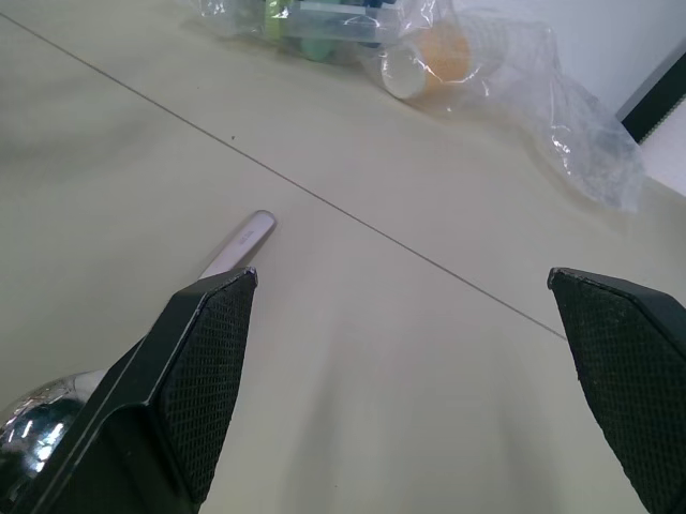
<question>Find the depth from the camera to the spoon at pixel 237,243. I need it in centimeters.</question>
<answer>around 22.7 centimeters</answer>
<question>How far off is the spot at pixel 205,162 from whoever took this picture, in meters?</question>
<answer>around 0.274 meters</answer>
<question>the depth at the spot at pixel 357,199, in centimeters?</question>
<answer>around 30.3 centimeters</answer>
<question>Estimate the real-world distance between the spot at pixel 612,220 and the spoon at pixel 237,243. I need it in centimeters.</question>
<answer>around 39.5 centimeters</answer>
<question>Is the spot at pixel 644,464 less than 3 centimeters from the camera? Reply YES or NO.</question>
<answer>NO</answer>
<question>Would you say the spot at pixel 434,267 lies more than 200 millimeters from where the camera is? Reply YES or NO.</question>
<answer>YES</answer>
